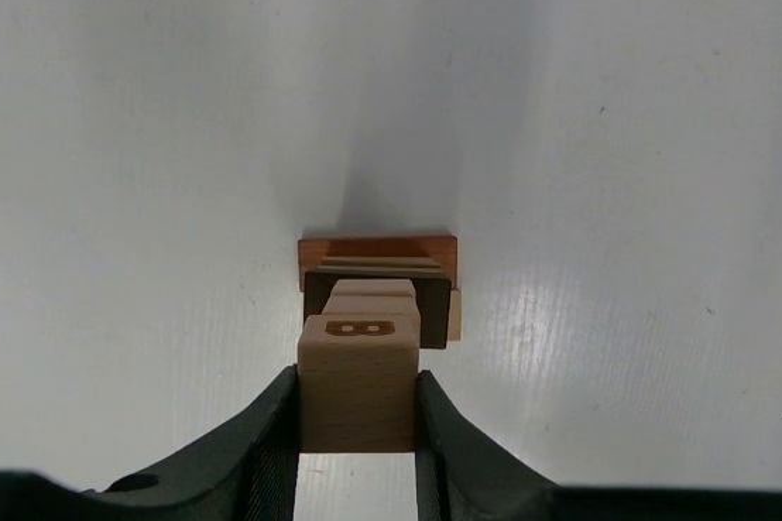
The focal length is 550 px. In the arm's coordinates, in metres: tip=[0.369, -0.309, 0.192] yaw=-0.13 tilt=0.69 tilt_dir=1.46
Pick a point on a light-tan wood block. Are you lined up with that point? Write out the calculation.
Light-tan wood block: at (357, 366)
Where the gripper would land if lowered straight down: (359, 378)
Error right in the picture ~ 0.000 m
Error up in the picture ~ 0.006 m
Picture right, in the arm's axes = (cos(yaw), sin(yaw)) = (cos(-0.13), sin(-0.13)) = (0.992, -0.130)
Picture up, in the arm's axes = (-sin(yaw), cos(yaw)) = (0.130, 0.992)
Move = error right * picture right + error up * picture up = 0.000 * (0.992, -0.130) + 0.006 * (0.130, 0.992) = (0.001, 0.006) m
Target = tip + move = (0.369, -0.309) + (0.001, 0.006) = (0.370, -0.303) m
Length of the move = sqrt(0.001**2 + 0.006**2) = 0.006 m
Lined up (within 0.02 m)? 0.006 < 0.02, so yes
